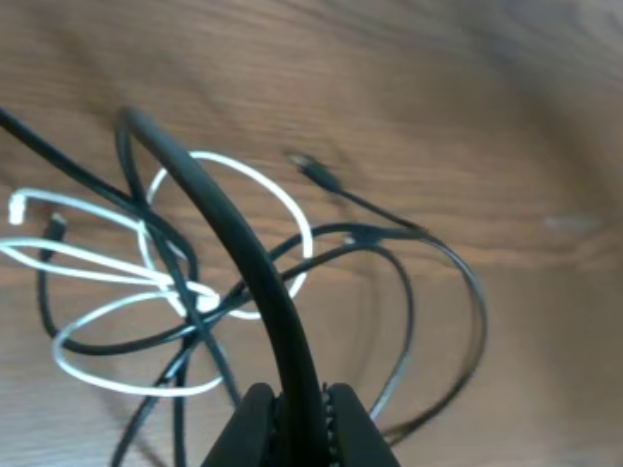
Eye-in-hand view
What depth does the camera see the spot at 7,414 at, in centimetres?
30.3 cm
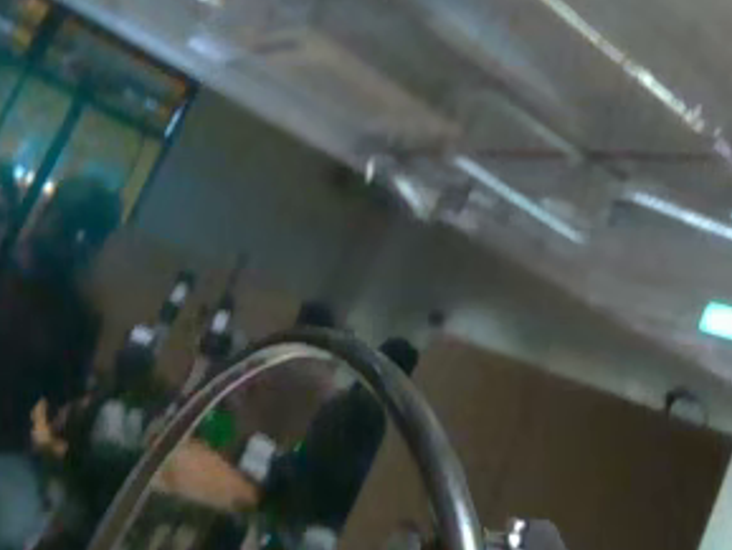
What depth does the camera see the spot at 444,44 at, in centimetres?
73.9 cm
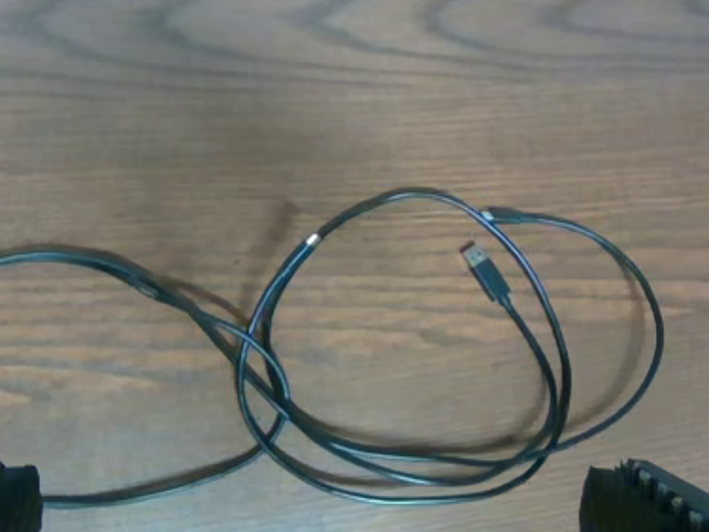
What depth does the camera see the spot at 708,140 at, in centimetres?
50.4 cm
